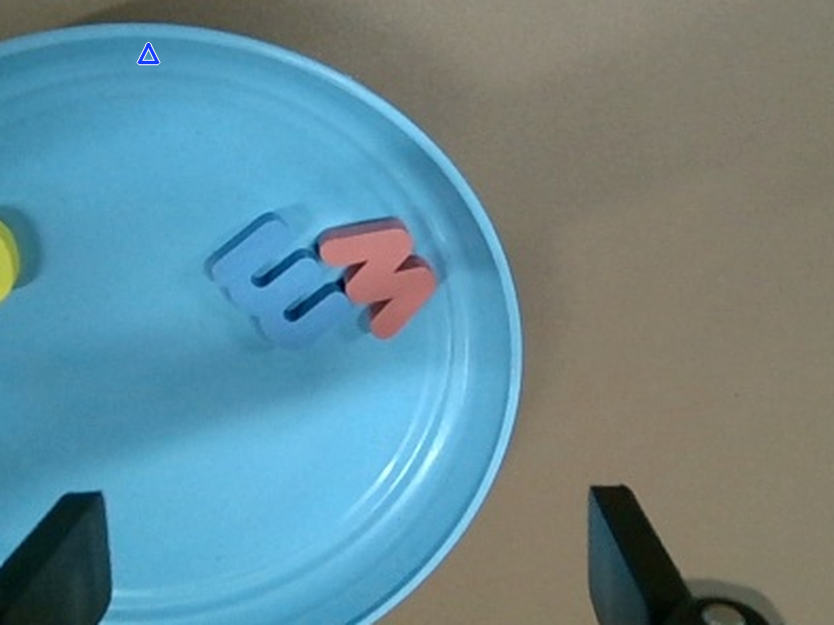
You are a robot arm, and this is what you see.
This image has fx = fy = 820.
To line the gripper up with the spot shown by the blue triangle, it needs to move 4.9 centimeters to the left.
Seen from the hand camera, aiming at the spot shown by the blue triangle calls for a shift up.
